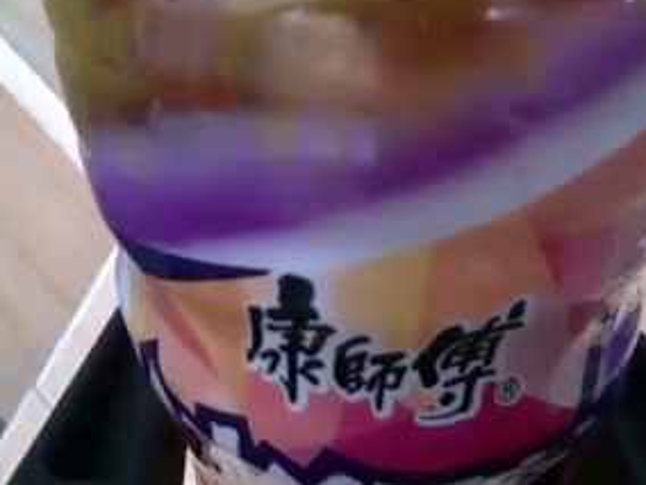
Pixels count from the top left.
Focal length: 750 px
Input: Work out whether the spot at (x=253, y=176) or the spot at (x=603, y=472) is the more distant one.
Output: spot at (x=603, y=472)
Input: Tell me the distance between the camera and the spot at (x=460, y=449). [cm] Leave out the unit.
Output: 7.6
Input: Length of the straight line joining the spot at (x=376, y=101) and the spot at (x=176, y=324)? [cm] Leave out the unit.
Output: 3.2
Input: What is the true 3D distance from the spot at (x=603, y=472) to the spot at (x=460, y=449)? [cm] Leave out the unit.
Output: 2.4
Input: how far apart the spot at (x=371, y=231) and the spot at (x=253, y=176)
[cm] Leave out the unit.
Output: 1.1
